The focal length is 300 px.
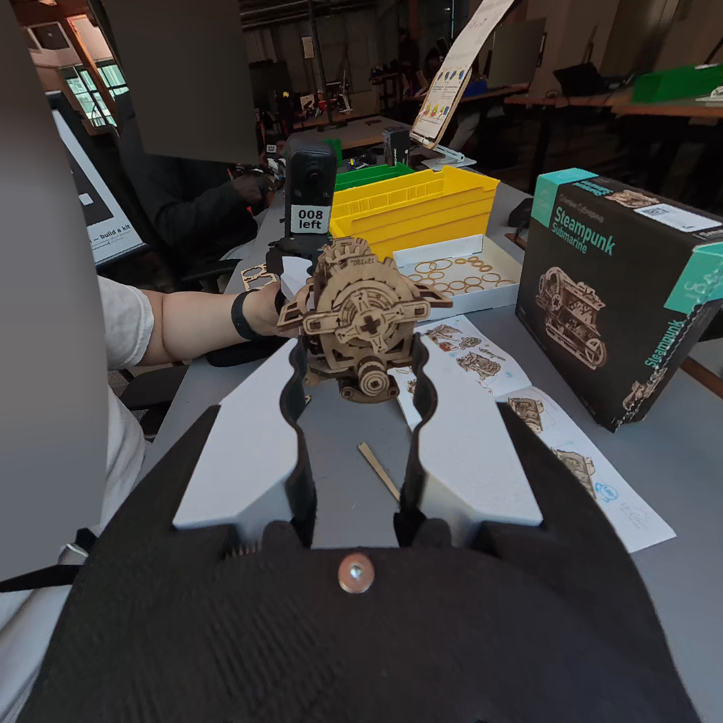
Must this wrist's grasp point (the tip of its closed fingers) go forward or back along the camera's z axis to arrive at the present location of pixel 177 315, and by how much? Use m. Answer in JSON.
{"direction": "forward", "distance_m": 0.276}

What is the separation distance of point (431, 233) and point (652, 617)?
60.1 centimetres

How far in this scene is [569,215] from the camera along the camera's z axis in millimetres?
271

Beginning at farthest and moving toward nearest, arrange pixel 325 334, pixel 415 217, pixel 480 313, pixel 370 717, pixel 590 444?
pixel 415 217, pixel 480 313, pixel 590 444, pixel 325 334, pixel 370 717

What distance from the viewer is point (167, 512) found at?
6.3 cm

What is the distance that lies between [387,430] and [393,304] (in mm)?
216

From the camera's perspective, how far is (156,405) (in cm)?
54.8

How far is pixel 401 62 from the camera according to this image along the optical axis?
474.3cm

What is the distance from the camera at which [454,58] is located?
1.041 m

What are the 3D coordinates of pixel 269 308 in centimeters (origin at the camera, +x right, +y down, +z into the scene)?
(-10.3, -5.9, 34.1)

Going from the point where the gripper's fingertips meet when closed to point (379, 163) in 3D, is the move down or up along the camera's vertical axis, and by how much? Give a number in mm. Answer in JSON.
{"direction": "up", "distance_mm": 905}

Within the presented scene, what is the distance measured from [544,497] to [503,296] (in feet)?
1.353

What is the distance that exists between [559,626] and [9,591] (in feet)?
1.154

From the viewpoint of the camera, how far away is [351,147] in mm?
1651

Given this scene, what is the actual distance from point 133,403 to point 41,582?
1.252 ft

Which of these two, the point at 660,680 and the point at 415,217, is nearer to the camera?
the point at 660,680

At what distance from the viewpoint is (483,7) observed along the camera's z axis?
100.3 centimetres

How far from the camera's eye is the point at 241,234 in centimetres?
108.8

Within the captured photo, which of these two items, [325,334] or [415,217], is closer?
[325,334]

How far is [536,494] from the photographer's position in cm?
6.6

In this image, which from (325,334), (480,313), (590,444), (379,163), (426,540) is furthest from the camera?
(379,163)

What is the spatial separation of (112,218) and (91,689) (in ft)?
3.075

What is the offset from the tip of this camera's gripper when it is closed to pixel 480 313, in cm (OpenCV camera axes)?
(17.2, -5.6, 28.3)

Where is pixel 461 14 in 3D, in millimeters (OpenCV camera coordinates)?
(1636, -5678, 4963)

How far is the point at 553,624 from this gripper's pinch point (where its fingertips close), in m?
0.124

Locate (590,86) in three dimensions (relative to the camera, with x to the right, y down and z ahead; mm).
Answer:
(1352, -1621, 1790)

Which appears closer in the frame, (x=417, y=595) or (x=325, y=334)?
(x=417, y=595)
